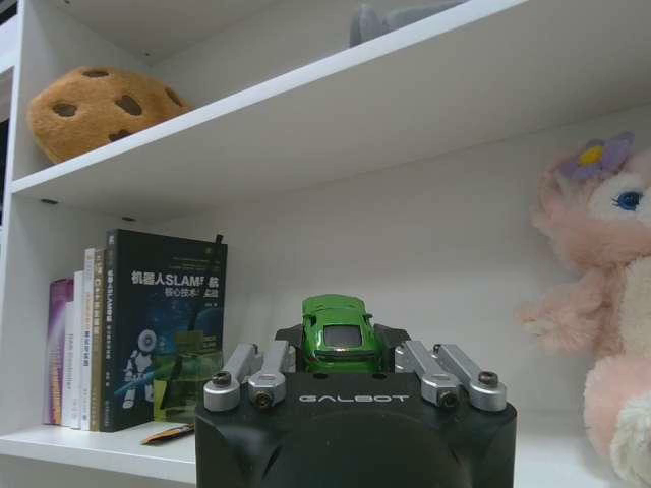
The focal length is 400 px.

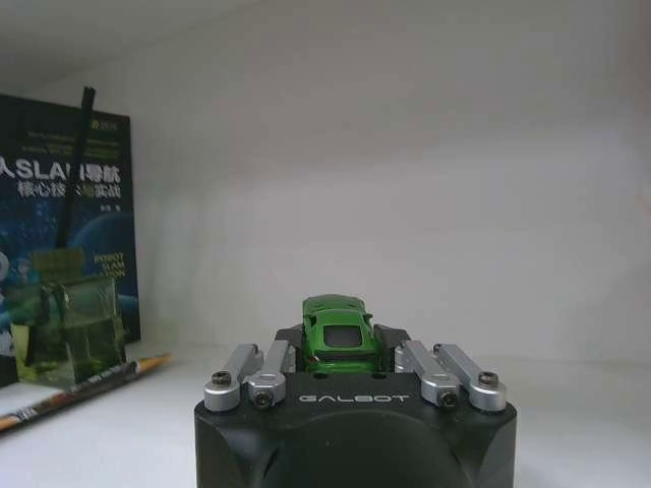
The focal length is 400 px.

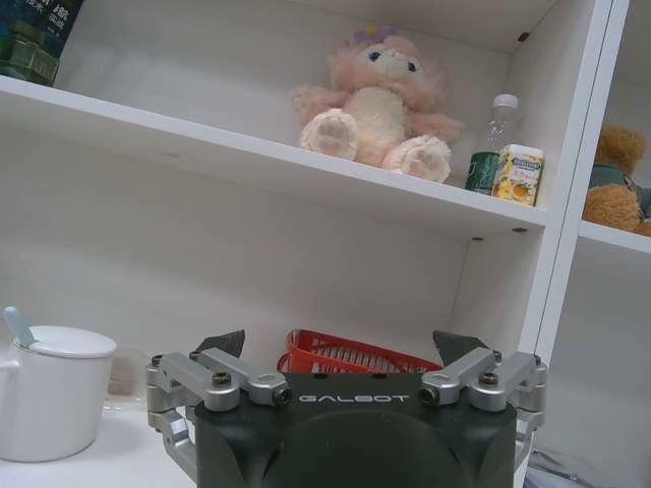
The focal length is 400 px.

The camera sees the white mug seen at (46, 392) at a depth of 34 cm.
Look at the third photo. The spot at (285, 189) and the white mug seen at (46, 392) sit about 40 cm from each other.
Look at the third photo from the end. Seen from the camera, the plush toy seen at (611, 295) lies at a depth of 33 cm.
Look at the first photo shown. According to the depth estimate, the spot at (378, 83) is 36 cm from the camera.
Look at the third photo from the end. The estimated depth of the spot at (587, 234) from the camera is 36 cm.
